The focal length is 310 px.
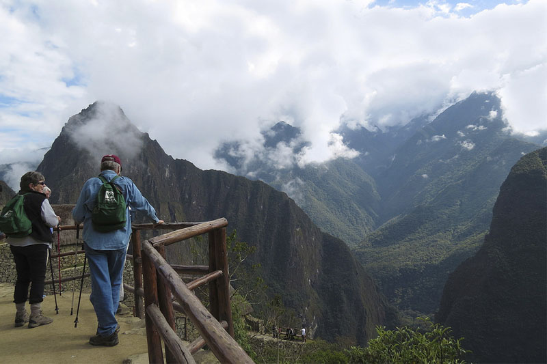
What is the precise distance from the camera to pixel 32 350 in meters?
3.37

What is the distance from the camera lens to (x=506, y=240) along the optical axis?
2638 inches

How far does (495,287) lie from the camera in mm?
61719

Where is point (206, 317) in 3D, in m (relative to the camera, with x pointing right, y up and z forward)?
(-0.35, -0.71, 1.60)

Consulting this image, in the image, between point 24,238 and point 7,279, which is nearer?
point 24,238

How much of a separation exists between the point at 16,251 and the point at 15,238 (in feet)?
0.74

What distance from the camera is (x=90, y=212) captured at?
127 inches

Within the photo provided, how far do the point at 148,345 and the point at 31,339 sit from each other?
2330 mm

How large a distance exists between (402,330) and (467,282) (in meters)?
78.1

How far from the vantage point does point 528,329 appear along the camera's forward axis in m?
55.0

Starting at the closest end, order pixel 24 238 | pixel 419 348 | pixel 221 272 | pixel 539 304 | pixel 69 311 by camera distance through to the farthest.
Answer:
1. pixel 221 272
2. pixel 24 238
3. pixel 69 311
4. pixel 419 348
5. pixel 539 304

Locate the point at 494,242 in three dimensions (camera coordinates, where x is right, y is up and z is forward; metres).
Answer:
(49.46, -13.50, 69.31)

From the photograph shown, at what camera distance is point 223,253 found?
3.04 meters

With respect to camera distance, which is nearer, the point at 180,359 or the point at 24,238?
the point at 180,359

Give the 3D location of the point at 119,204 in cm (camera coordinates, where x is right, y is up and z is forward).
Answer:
(-157, -23, 316)

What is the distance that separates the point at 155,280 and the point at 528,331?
74.4 meters

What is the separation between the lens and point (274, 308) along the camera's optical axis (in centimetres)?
1177

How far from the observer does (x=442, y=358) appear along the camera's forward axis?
17.2 ft

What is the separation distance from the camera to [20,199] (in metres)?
3.69

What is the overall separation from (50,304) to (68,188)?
72571 mm

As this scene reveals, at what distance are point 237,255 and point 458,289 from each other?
252 feet

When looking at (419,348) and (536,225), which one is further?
(536,225)

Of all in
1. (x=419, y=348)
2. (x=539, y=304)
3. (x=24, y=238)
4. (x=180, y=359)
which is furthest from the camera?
(x=539, y=304)
